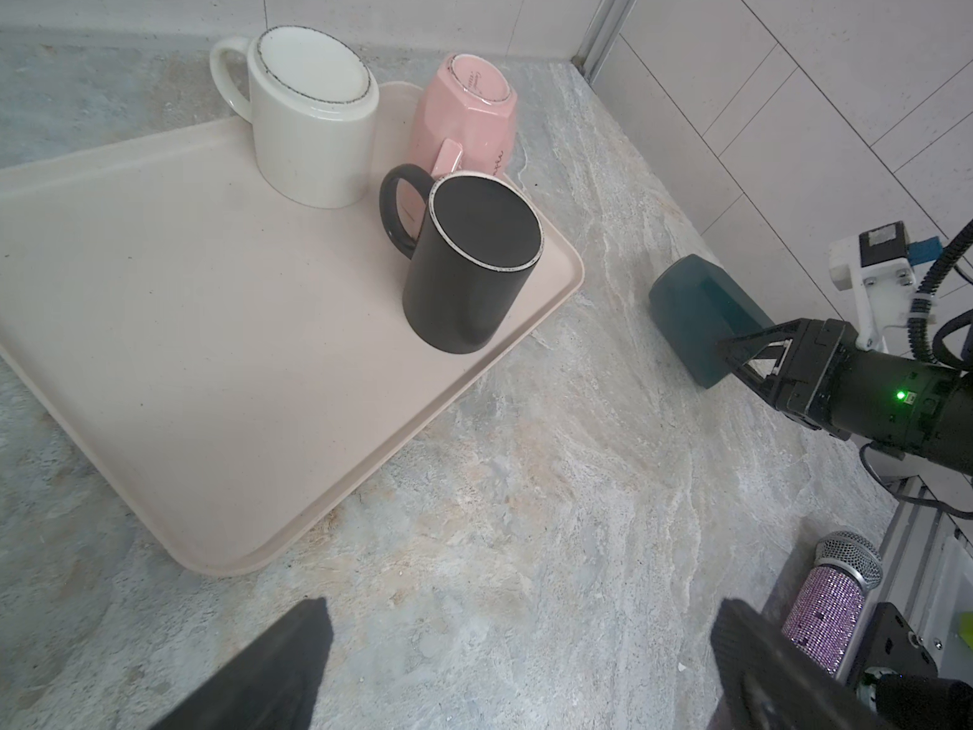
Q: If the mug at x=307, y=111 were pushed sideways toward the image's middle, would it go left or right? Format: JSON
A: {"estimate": "right"}
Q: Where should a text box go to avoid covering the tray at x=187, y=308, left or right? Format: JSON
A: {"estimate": "right"}
